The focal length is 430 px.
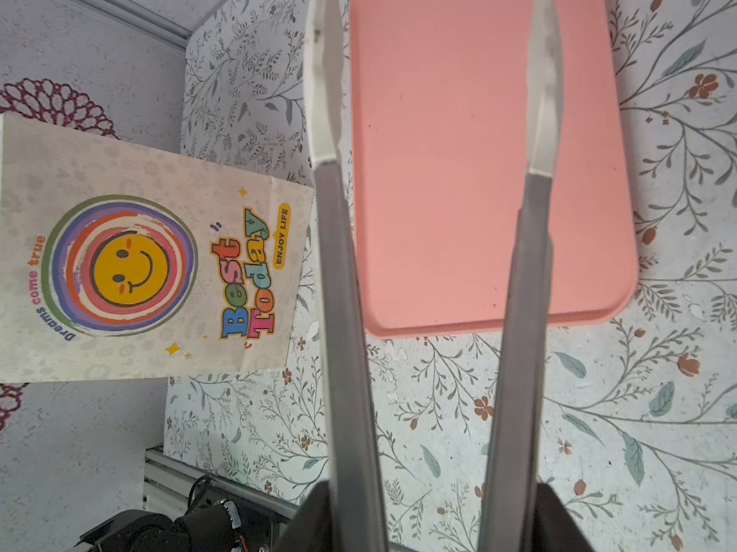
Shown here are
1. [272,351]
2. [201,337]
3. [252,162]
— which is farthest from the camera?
[252,162]

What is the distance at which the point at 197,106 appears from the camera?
0.81 meters

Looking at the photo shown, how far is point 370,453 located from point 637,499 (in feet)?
0.87

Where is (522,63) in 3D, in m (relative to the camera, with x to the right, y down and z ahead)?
(0.128, -0.164, 0.333)

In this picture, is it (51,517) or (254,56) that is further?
(51,517)

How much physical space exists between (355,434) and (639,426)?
0.26 metres

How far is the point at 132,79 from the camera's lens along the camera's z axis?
86.9cm

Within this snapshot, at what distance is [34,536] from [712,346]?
913 millimetres

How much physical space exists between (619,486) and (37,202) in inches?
18.78

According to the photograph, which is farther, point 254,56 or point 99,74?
point 99,74

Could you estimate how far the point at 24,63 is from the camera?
0.77 metres

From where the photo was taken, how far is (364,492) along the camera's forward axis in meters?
0.08

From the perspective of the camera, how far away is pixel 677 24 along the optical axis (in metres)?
0.25

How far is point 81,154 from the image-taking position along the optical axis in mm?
398

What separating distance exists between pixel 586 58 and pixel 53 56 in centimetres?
85.9

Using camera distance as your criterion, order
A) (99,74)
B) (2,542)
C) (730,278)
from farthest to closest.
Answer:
1. (99,74)
2. (2,542)
3. (730,278)

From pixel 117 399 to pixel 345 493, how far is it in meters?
0.86

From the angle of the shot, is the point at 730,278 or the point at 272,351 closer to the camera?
the point at 730,278

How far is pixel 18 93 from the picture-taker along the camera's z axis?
759 millimetres

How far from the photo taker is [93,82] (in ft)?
2.71

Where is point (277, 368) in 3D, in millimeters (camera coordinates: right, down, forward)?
(-107, 107, 564)

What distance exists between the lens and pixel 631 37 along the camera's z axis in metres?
0.27

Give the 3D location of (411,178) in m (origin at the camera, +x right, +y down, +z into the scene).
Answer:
(0.045, -0.089, 0.415)
